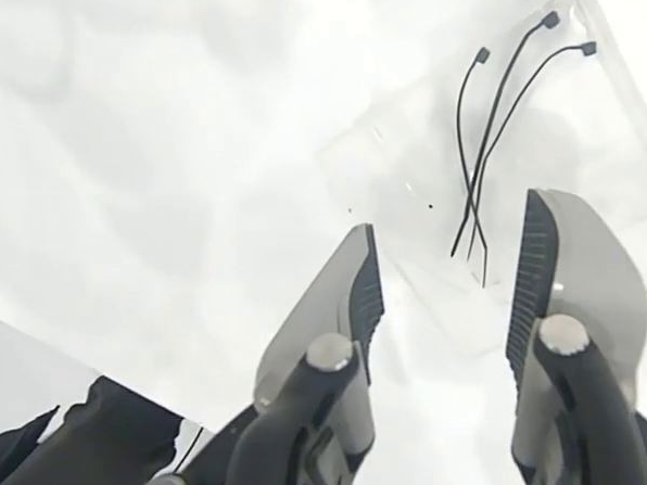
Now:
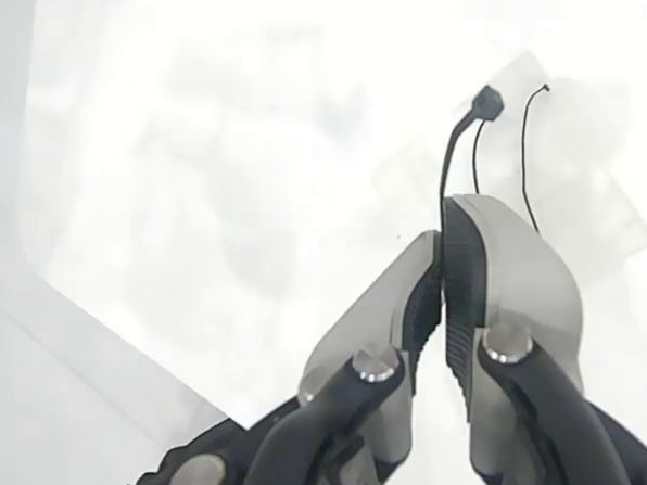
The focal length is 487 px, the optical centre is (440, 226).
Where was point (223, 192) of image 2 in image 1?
[91, 140]
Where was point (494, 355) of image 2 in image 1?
moved
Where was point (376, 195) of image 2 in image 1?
[317, 156]
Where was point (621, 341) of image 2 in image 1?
hidden
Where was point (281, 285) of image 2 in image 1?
[197, 262]
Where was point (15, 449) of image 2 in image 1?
out of view
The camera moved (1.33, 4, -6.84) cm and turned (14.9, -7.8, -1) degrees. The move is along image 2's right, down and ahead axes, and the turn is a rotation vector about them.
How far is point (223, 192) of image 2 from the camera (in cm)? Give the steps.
In image 1: (91, 140)
Lens distortion: small
Without the rotation = (91, 140) rotated by (-14.9, 7.8, 1) degrees = (187, 265)
Shift in y = 265 - 192 = 73 px
Pixels from centre = 265 - 226 = 39 px
Depth = (focal length · move down - pixels from centre · move ahead) / shift = (487 · 4 - 39 · (-6.84)) / 73 = (1948 - (-266.76)) / 73 = 2214.76 / 73 = 30.3 cm
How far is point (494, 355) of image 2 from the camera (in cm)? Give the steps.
In image 1: it moved, so can't triangulate
Estimated depth ≈ 8.6 cm
